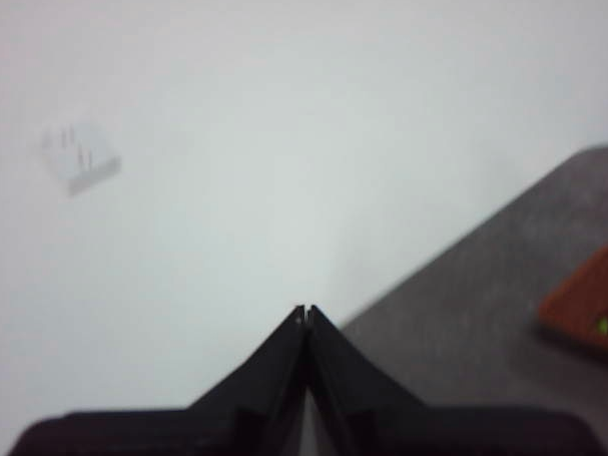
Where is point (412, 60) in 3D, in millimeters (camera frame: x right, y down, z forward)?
(212, -329, 896)

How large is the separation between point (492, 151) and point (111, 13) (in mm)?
780

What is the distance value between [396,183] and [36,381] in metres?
0.699

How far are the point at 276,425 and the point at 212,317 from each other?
0.726 metres

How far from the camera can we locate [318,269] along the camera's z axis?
850 mm

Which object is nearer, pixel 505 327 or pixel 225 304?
pixel 505 327

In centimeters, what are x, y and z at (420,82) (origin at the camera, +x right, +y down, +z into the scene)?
(23.1, -28.9, 90.6)

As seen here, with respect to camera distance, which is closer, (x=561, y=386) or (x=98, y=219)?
(x=561, y=386)

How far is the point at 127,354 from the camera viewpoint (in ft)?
2.421

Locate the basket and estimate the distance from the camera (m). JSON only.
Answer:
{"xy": [584, 306], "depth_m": 0.603}

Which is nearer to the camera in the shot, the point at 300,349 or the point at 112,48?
the point at 300,349

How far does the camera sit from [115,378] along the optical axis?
0.733 m

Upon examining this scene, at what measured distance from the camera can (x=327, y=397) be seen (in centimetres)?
9.2

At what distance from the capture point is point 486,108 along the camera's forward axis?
975mm

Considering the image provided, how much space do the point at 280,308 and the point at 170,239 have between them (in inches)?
9.13

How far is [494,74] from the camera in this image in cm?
97.6

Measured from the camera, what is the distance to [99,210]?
712 millimetres

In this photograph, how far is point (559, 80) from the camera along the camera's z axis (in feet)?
3.436
